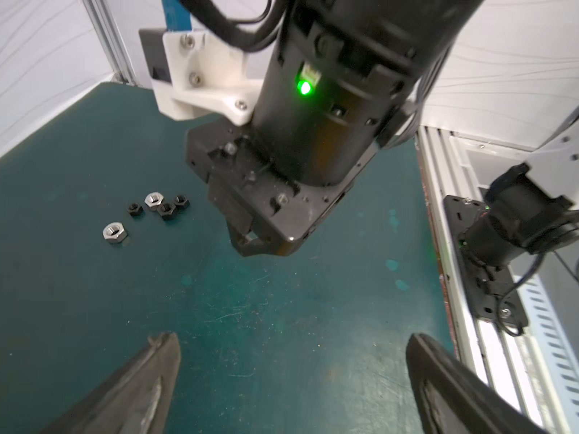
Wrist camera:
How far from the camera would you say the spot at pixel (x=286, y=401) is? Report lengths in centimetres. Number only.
24.9
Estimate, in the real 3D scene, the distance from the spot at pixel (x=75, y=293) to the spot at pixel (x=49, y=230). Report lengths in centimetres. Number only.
10.9
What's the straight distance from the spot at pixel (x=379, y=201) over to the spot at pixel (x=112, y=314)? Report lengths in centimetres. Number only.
39.5
